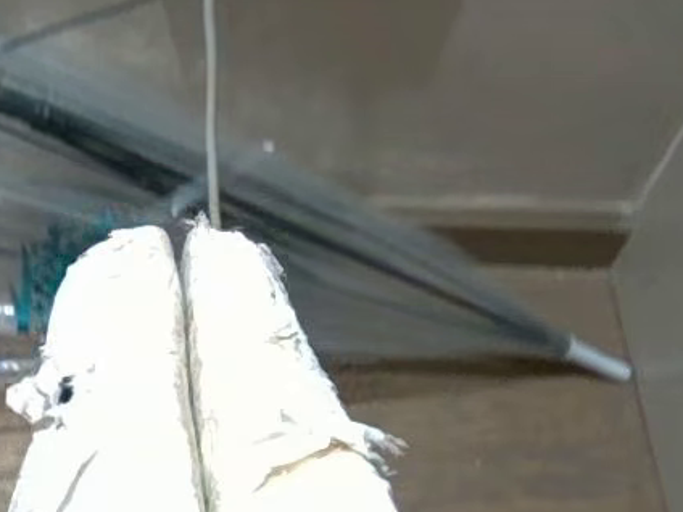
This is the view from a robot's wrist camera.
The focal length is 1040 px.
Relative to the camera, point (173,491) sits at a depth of 82 mm.
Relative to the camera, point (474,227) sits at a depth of 979 mm.
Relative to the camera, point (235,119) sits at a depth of 836 mm.
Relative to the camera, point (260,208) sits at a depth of 767 mm.
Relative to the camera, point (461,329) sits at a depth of 890 mm.
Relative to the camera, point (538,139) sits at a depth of 896 mm.
